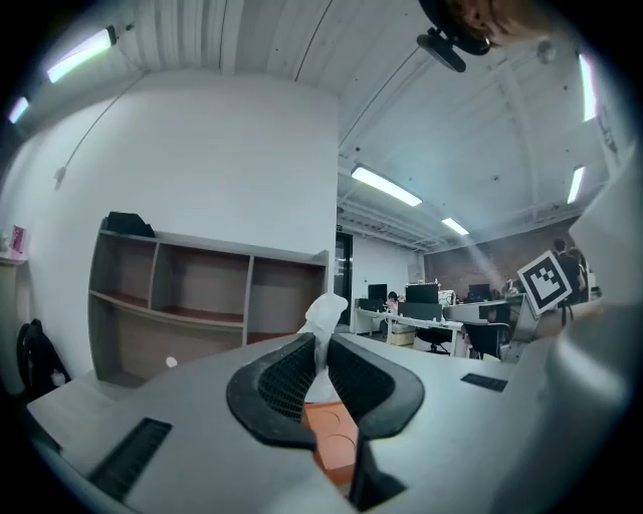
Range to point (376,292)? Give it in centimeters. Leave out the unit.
296
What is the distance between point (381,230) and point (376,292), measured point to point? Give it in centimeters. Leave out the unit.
162
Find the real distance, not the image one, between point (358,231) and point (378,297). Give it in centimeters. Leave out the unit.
160
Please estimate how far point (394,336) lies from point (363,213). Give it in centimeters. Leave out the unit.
234
